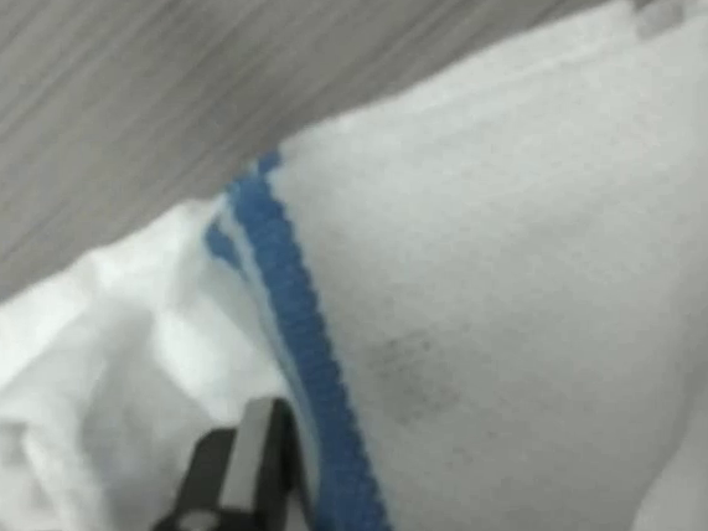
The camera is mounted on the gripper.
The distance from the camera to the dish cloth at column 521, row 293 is 0.13m.
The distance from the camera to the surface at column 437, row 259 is 0.13m.
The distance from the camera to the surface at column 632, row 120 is 0.13m.
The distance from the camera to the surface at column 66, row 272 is 0.15m.
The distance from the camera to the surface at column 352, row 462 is 0.13m.
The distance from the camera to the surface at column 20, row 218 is 0.15m.
